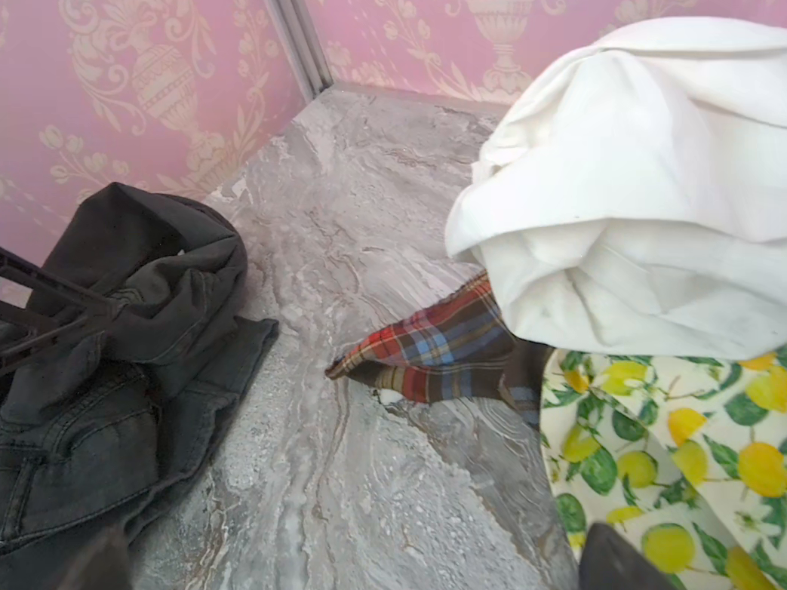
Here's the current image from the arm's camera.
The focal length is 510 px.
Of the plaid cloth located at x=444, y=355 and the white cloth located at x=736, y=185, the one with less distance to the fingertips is the white cloth.
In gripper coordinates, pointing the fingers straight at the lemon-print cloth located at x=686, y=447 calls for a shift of 0.17 meters to the right and 0.10 meters down.
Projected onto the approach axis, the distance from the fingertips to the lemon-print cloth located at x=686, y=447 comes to 0.12 meters.
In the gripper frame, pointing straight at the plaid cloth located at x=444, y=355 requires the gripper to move down.
